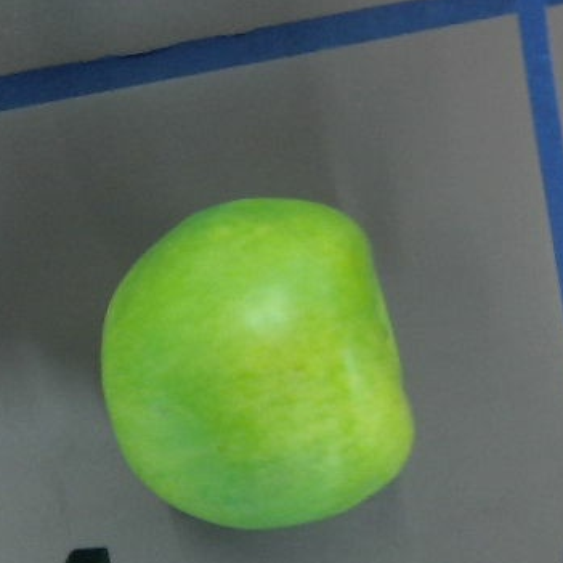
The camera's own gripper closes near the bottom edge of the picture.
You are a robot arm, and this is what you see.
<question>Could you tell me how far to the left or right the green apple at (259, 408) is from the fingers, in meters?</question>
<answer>0.017 m left</answer>
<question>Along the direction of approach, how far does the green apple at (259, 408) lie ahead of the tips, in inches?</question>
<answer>about 1.0 in</answer>
